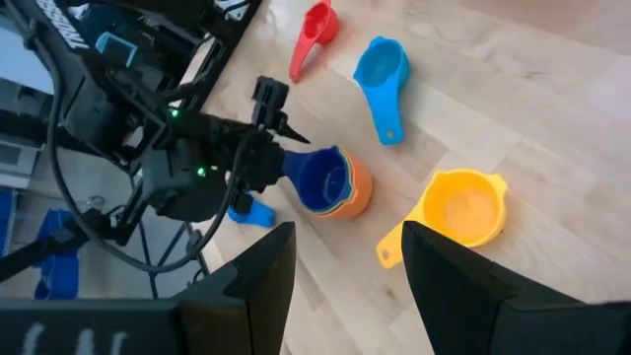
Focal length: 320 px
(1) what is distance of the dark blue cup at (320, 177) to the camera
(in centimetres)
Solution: around 40.5 centimeters
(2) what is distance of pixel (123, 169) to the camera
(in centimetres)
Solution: around 32.1 centimeters
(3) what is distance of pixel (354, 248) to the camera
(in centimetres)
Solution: around 39.0 centimeters
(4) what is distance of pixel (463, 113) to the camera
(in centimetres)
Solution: around 33.7 centimeters
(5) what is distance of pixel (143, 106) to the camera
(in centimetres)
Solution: around 29.0 centimeters
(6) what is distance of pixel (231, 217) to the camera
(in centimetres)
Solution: around 55.1 centimeters
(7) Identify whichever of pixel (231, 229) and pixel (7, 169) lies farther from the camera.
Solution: pixel (7, 169)
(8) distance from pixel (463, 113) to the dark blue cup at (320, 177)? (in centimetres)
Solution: around 17.9 centimeters
